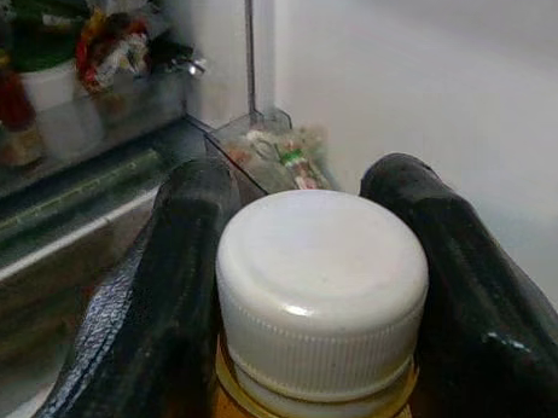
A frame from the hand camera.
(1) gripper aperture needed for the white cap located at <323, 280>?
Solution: About 2.6 cm.
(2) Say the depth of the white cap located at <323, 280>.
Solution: About 6.2 cm.
